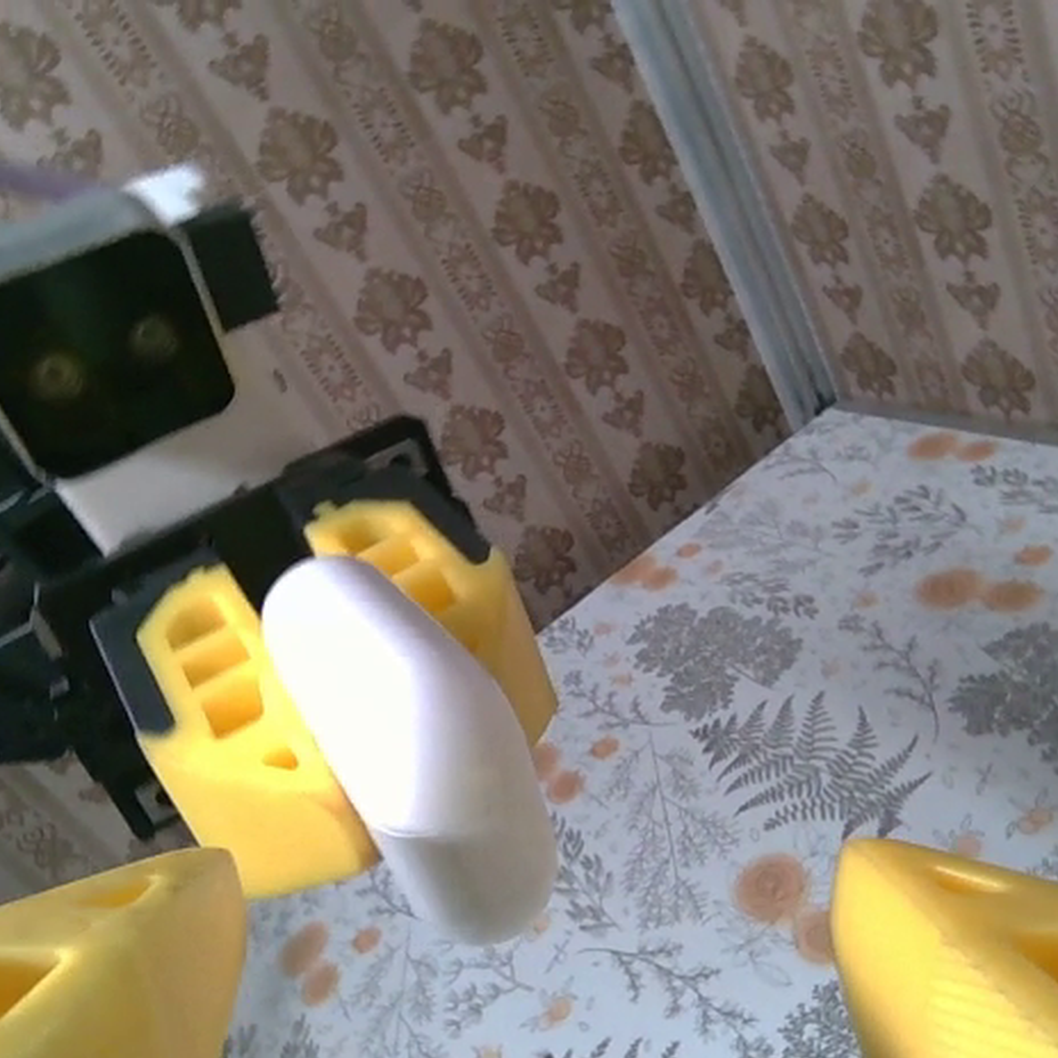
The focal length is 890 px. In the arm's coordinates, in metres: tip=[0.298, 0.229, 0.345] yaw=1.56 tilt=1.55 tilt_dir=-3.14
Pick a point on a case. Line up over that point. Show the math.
Case: at (418, 753)
Going straight down, the gripper lands: below the picture
Gap right in the picture ≈ -0.010 m
Gap up in the picture ≈ 0.016 m
Picture right, in the arm's axes = (cos(yaw), sin(yaw)) = (cos(1.56), sin(1.56)) = (0.011, 1.000)
Picture up, in the arm's axes = (-sin(yaw), cos(yaw)) = (-1.000, 0.011)
Move = gap right · picture right + gap up · picture up = -0.010 · (0.011, 1.000) + 0.016 · (-1.000, 0.011) = (-0.016, -0.010) m
Target = tip + move = (0.298, 0.229) + (-0.016, -0.010) = (0.282, 0.219) m
Distance to move = √((-0.016)² + (-0.010)²) = 0.019 m
Lined up to begin with (within 0.02 m)? 0.019 < 0.02, so yes
